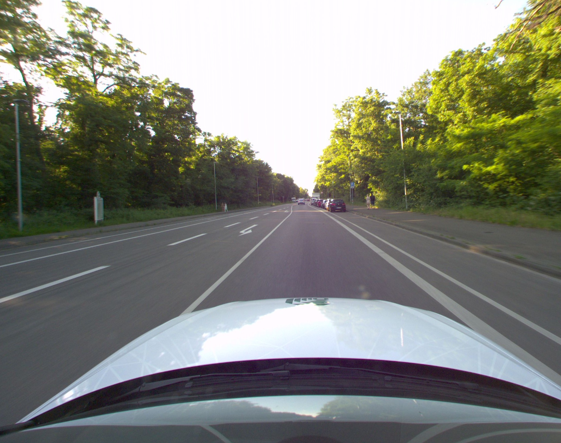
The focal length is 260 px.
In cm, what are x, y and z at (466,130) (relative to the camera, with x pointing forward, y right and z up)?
(1721, 1332, 637)

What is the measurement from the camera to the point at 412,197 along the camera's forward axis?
21236mm

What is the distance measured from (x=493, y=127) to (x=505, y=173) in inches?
145

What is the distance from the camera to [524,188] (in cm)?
1248

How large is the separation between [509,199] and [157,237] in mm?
17234

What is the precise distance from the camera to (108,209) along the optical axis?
29.6 metres

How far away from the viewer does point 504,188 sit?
13102mm

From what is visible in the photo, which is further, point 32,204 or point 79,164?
point 79,164

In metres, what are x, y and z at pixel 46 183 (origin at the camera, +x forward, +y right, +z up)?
(26.24, -21.47, 3.62)

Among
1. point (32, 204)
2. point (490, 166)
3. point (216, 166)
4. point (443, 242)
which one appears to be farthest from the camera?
point (216, 166)

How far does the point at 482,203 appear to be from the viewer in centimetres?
1342

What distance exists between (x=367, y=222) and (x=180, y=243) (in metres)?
10.9

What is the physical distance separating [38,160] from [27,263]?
2574 centimetres

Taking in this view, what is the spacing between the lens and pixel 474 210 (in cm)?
1266

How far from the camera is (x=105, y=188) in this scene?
1128 inches

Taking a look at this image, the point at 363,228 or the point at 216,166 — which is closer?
the point at 363,228

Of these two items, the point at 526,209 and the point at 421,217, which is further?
the point at 421,217

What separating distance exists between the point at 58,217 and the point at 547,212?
30.4m

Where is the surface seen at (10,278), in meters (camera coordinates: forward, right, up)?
(6.56, -5.94, -1.21)

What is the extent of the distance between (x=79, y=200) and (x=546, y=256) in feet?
117

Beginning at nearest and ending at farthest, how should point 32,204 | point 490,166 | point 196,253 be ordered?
point 196,253 < point 490,166 < point 32,204

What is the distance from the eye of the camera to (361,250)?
7.66 metres

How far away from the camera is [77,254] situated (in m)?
9.53
